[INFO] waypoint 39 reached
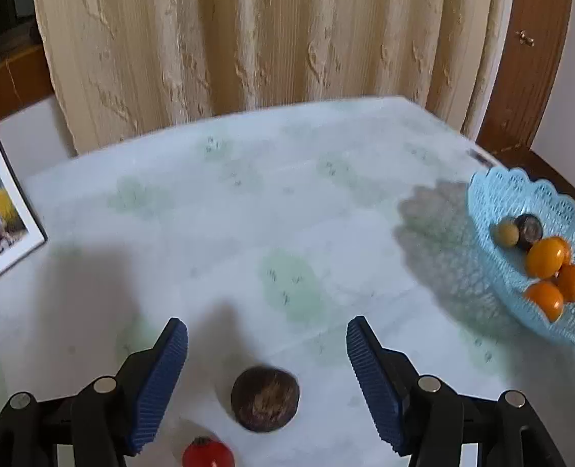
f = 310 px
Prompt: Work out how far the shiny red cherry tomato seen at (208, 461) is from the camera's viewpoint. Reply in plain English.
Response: From where the picture was taken, the shiny red cherry tomato seen at (208, 461) is about 12.7 cm away.

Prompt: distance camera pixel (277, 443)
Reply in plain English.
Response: From where the picture was taken, pixel (277, 443) is about 15.6 cm away.

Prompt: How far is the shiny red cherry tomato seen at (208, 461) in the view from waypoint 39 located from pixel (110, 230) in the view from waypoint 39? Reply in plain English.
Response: Measured in 3D, the distance from the shiny red cherry tomato seen at (208, 461) in the view from waypoint 39 to pixel (110, 230) in the view from waypoint 39 is 22.8 cm.

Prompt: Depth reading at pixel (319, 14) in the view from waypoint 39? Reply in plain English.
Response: Relative to the camera, pixel (319, 14) in the view from waypoint 39 sits at a depth of 49.5 cm.

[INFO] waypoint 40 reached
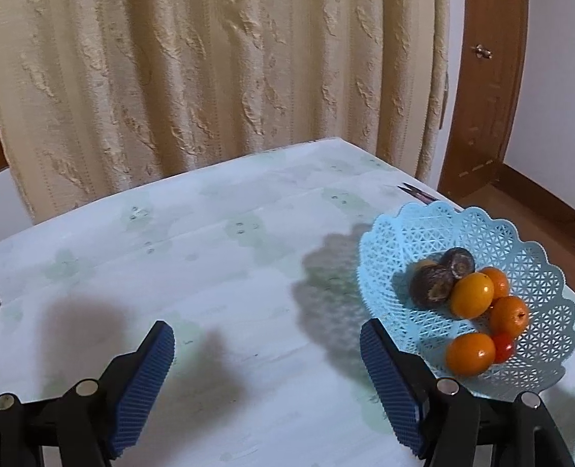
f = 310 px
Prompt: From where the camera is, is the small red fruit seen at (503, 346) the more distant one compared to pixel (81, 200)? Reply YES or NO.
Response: NO.

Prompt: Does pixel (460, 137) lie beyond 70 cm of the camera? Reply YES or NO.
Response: YES.

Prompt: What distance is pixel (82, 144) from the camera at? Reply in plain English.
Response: From where the picture was taken, pixel (82, 144) is about 49.3 cm away.

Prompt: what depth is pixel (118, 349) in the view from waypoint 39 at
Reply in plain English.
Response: The scene depth at pixel (118, 349) in the view from waypoint 39 is 18.9 cm.

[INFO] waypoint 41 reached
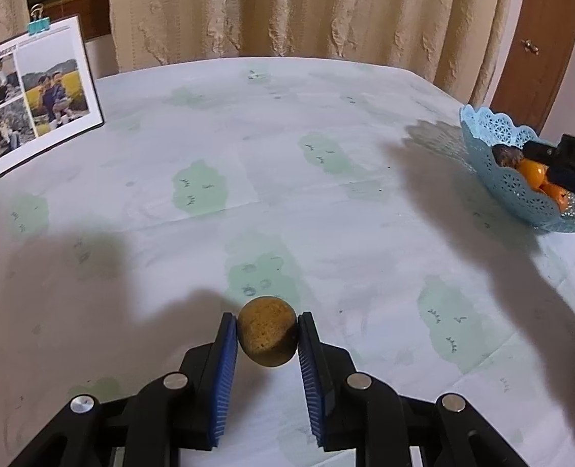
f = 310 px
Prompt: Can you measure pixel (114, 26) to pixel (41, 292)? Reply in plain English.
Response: In the real scene, pixel (114, 26) and pixel (41, 292) are separated by 52.4 cm, point to point.

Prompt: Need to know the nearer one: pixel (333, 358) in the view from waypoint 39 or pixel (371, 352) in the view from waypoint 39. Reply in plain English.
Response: Of pixel (371, 352) in the view from waypoint 39 and pixel (333, 358) in the view from waypoint 39, the one nearer the lens is pixel (371, 352) in the view from waypoint 39.

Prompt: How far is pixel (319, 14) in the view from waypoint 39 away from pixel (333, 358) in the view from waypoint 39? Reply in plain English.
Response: Between pixel (319, 14) in the view from waypoint 39 and pixel (333, 358) in the view from waypoint 39, the distance is 58.8 cm.

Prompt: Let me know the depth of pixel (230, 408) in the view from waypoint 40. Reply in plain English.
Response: From the look of it, pixel (230, 408) in the view from waypoint 40 is 19.5 cm from the camera.

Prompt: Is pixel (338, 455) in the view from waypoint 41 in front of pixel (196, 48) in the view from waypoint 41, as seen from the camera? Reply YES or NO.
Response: YES.

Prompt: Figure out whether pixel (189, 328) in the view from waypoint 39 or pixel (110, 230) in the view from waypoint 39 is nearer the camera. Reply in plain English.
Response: Of pixel (110, 230) in the view from waypoint 39 and pixel (189, 328) in the view from waypoint 39, the lower depth value goes to pixel (189, 328) in the view from waypoint 39.

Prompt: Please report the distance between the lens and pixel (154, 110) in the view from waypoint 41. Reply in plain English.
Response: Pixel (154, 110) in the view from waypoint 41 is at a depth of 32.9 cm.

